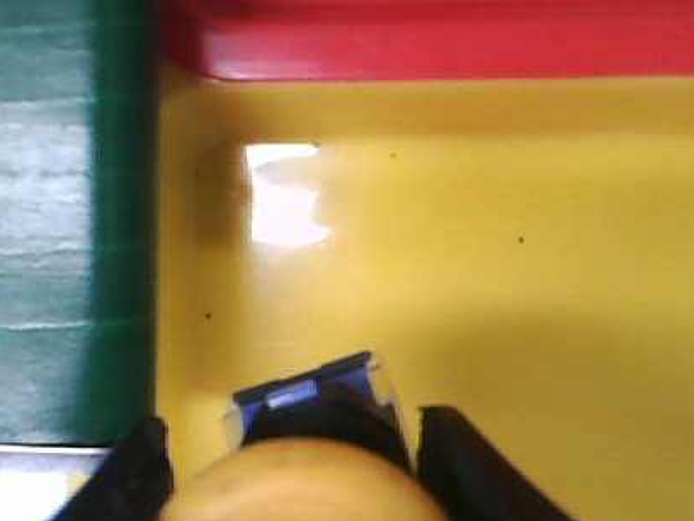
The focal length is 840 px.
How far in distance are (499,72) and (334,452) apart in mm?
129

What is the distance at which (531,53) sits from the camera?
7.78 inches

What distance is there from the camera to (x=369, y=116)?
21.6 cm

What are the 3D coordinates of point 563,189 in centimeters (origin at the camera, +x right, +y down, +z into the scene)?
(5.8, -1.9, 23.0)

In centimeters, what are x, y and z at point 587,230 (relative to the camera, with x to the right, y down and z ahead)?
(6.4, -0.8, 23.0)

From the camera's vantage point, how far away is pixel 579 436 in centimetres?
23.3

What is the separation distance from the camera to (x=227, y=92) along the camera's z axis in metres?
0.20

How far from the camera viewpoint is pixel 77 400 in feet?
0.55

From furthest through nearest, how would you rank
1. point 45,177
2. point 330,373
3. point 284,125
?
point 284,125, point 330,373, point 45,177

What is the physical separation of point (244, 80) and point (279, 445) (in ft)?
0.41

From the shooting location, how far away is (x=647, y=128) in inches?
8.75

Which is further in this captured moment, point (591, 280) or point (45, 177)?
point (591, 280)

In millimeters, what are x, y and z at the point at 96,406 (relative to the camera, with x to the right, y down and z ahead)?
(-51, 29, 167)

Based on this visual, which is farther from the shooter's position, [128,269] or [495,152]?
[495,152]

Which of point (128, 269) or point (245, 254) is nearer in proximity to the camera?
point (128, 269)

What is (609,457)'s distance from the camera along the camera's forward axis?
0.23 m

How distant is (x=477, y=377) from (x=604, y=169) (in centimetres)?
6.5

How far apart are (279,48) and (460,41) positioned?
42 mm

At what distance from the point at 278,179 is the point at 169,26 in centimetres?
5.3

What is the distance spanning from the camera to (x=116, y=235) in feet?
0.54

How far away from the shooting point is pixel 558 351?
0.23 metres

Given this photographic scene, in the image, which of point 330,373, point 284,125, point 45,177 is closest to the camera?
point 45,177
